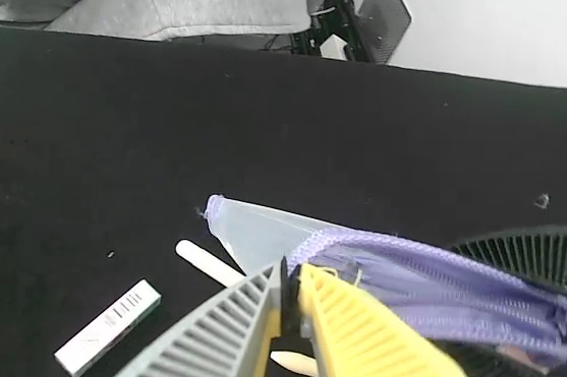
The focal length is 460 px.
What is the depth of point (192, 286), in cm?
30.8
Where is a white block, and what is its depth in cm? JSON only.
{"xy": [106, 329], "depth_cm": 26.7}
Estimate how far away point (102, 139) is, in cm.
34.4
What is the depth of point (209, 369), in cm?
8.8
